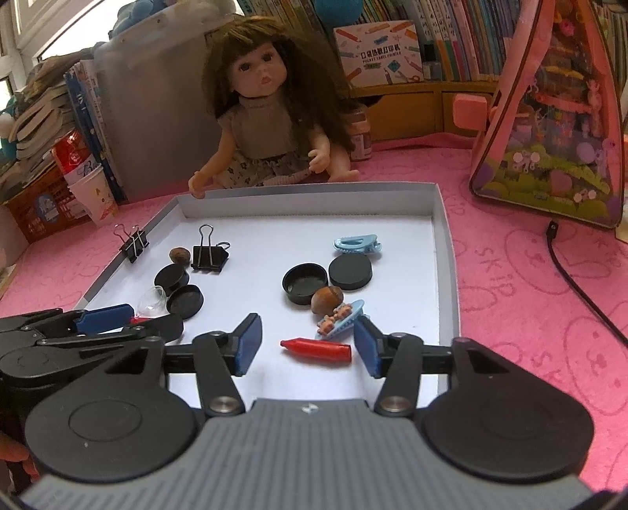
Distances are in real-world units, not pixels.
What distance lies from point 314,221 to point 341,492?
0.260 m

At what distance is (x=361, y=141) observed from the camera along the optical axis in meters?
0.363

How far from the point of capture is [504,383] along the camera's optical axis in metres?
0.055

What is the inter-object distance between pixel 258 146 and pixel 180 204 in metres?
0.123

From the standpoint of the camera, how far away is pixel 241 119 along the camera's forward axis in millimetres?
335

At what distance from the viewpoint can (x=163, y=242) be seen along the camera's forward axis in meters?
0.317

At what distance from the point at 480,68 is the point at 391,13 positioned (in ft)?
0.545

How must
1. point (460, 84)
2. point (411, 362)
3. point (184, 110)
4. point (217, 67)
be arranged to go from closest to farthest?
point (411, 362), point (217, 67), point (460, 84), point (184, 110)

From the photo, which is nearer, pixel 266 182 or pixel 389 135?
pixel 266 182

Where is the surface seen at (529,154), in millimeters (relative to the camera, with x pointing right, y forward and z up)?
(207, 208, 90)

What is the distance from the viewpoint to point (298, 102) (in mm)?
318

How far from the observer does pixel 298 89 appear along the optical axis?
1.014 ft

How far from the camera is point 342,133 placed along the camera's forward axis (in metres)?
0.337

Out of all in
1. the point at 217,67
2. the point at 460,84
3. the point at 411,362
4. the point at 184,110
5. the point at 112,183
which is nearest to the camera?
the point at 411,362

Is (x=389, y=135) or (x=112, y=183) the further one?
(x=112, y=183)

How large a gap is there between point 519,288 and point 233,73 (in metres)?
0.350

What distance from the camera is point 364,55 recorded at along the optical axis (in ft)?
1.116

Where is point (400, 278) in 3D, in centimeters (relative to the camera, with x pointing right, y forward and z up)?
(6.7, 21.0, -2.1)

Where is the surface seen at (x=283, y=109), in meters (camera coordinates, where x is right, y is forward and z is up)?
(-0.031, 0.321, 0.167)

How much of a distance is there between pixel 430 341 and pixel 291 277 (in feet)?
0.370

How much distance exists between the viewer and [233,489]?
0.109ft

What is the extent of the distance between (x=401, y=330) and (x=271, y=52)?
12.24 inches

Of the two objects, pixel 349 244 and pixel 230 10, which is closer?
pixel 349 244
